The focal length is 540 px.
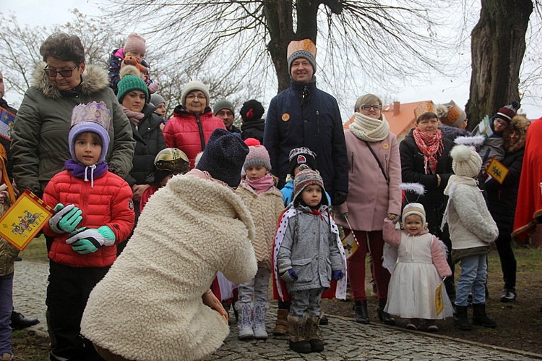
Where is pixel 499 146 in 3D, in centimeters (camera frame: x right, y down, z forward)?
(276, -41, 658)

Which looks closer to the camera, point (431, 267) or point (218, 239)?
point (218, 239)

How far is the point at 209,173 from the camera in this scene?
2.59 metres

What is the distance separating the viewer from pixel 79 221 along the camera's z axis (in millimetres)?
3566

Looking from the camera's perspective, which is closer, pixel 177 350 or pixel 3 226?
pixel 177 350

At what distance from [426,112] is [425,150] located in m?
0.50

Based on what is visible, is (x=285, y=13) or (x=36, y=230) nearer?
(x=36, y=230)

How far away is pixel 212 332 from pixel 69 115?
2446 mm

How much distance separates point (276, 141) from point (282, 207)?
0.81 m

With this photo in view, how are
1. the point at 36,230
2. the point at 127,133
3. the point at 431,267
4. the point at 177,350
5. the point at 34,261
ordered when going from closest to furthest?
1. the point at 177,350
2. the point at 36,230
3. the point at 127,133
4. the point at 431,267
5. the point at 34,261

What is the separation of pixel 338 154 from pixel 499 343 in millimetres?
2293

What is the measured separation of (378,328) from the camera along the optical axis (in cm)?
529

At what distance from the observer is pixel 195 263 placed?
7.88 feet

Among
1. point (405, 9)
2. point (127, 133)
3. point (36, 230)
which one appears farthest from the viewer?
point (405, 9)

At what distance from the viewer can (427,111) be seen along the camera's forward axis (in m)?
6.56

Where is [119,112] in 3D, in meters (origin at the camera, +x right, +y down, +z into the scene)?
(-1.27, -0.57, 4.56)

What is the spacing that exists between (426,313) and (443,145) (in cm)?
211

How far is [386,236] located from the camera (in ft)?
18.0

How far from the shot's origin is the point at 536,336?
504 cm

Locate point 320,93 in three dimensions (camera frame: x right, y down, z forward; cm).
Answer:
(51, -90, 561)

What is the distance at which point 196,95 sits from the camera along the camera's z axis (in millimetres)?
5652

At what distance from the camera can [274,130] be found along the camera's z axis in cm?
552

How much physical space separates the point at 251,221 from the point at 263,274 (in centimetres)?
239
